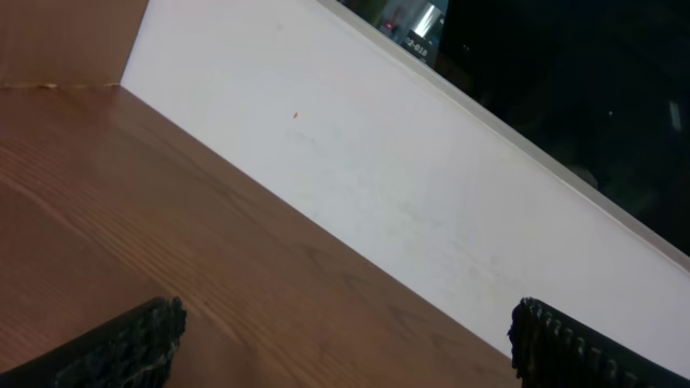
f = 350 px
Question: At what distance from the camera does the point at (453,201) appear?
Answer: about 66.5 cm

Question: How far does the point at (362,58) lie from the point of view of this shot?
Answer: about 62.1 cm

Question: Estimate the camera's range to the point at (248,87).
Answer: about 67.8 cm

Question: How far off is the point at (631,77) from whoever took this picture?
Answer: about 122.4 cm

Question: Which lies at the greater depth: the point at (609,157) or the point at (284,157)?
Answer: the point at (609,157)

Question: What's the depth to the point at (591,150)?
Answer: about 132.2 cm

